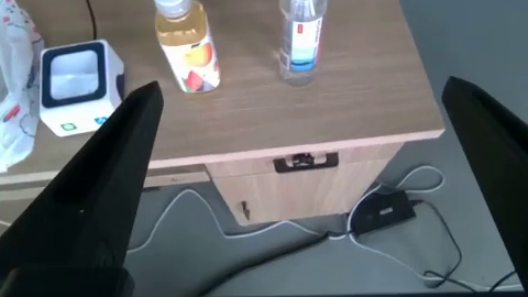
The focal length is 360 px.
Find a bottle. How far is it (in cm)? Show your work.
Pixel: (182, 18)
Edge pixels: (160, 43), (209, 30)
Size in pixels = sqrt((209 - 160)^2 + (43 - 30)^2) = 51 px
True size ≈ 6.1 cm
Depth = focal length * true size / size in pixels = 360 * 6.1 / 51 = 43.1 cm
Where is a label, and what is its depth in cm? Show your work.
Pixel: (191, 57)
Edge pixels: (173, 71), (215, 59)
Size in pixels = sqrt((215 - 173)^2 + (71 - 59)^2) = 44 px
True size ≈ 5.9 cm
Depth = focal length * true size / size in pixels = 360 * 5.9 / 44 = 48.3 cm
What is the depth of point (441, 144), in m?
1.333
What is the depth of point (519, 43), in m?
1.561
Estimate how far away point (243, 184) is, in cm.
67.2
